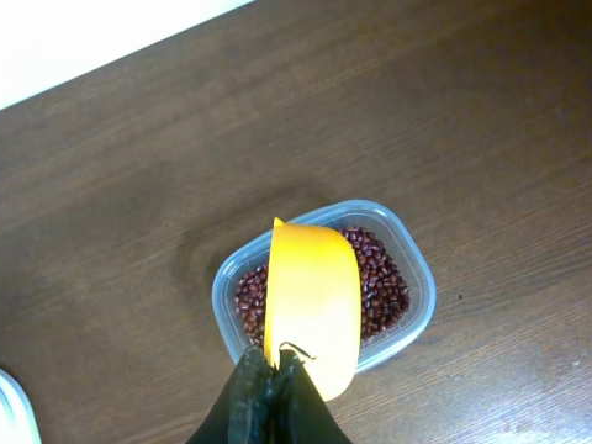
What's the depth of point (96,158) in this frame? Tell me briefly.
Along the camera's viewing axis, point (96,158) is 16.7 in out.
What's the depth of point (167,178) in this frame? Tell me briefly.
Along the camera's viewing axis, point (167,178) is 16.3 in out.
What's the depth of point (470,318) in this frame? Tell me briefly.
Along the camera's viewing axis, point (470,318) is 14.3 in out.
What's the depth of point (381,391) in this frame? Tell me briefly.
Along the camera's viewing axis, point (381,391) is 13.8 in out.
What's the depth of point (373,142) in this frame? Tell me briefly.
Along the camera's viewing axis, point (373,142) is 16.4 in out.
What's the depth of point (110,206) in this frame? Tell me briefly.
Along the camera's viewing axis, point (110,206) is 16.1 in out.
camera to point (0,79) distance pls
Tell me briefly.
Relative to the camera, point (0,79) sits at a depth of 16.2 in.
